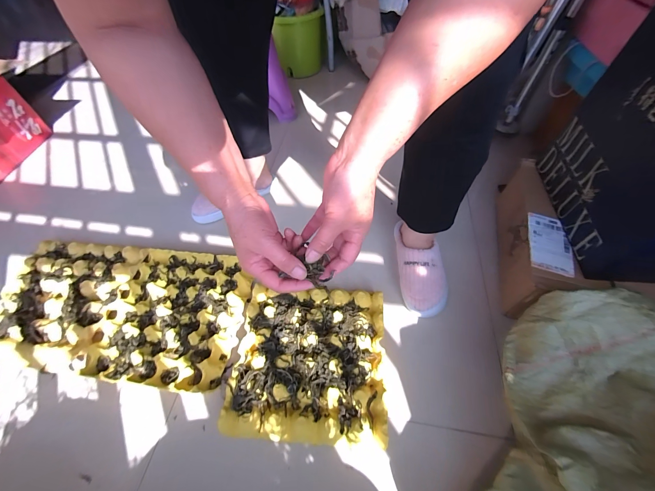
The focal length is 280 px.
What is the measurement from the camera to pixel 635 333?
1.104 feet

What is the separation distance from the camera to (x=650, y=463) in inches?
11.84

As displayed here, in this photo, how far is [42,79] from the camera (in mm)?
1312

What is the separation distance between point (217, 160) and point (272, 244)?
10.7 centimetres

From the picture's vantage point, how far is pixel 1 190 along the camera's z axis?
927 mm

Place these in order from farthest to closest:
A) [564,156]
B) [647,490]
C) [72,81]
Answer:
[72,81], [564,156], [647,490]

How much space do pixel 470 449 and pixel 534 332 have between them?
226 millimetres

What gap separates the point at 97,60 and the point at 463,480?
716 mm

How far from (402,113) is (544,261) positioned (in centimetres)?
43.6

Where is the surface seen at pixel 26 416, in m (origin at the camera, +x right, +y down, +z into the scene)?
(-0.571, 0.324, 0.527)

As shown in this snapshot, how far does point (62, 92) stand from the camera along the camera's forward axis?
1255 mm

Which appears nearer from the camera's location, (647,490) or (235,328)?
(647,490)

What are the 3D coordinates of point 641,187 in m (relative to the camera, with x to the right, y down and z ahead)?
(0.438, -0.081, 0.388)

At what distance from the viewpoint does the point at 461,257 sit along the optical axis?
702 mm

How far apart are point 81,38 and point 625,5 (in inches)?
36.93

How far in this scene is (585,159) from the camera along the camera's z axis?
497 mm

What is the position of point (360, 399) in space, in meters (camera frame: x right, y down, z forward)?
(0.055, 0.259, 0.467)

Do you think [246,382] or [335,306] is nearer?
[246,382]

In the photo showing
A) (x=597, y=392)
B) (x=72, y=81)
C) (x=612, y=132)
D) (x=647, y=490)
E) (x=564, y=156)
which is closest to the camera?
(x=647, y=490)

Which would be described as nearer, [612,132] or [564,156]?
[612,132]

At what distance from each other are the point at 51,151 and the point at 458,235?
141.1cm

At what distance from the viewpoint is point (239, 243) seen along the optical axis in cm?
30.7

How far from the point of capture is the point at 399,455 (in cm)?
45.6
